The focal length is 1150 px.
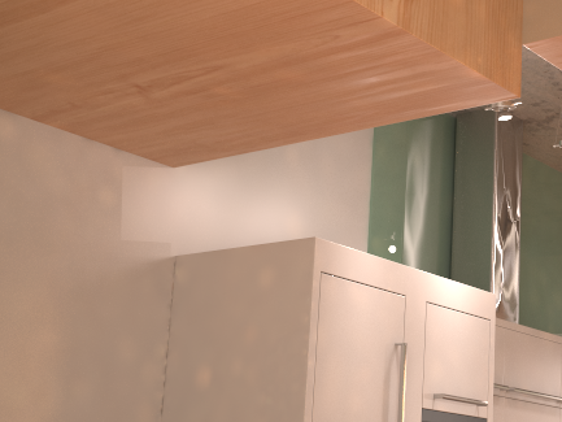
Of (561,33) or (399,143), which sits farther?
(399,143)

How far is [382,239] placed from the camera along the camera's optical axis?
17.9ft

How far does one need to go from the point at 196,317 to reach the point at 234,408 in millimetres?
419

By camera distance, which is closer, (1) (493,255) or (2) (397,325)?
(2) (397,325)

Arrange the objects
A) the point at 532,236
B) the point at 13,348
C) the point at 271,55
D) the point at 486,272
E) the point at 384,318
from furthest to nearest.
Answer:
1. the point at 532,236
2. the point at 486,272
3. the point at 384,318
4. the point at 13,348
5. the point at 271,55

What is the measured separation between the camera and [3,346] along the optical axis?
12.8ft

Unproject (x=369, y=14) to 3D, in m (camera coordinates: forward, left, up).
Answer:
(3.01, -0.23, 0.51)

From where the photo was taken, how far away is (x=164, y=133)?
413 cm

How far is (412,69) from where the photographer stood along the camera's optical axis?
3353mm

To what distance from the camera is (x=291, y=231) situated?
5022mm

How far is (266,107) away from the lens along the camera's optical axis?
378cm

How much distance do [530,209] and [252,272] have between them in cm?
281

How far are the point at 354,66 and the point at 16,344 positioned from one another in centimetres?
152

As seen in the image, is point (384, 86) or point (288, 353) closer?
point (384, 86)

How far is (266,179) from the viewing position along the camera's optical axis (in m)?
4.95

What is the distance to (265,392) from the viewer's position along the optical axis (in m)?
4.02

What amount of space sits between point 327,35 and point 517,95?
0.69m

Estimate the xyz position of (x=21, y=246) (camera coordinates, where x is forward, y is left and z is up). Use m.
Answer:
(4.00, 0.88, -0.12)

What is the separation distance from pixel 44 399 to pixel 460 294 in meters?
1.71

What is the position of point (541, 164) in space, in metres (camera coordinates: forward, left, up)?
(6.70, -1.54, 0.28)

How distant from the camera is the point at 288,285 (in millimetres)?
4061

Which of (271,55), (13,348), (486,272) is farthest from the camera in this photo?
(486,272)

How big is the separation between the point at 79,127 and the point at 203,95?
639 mm
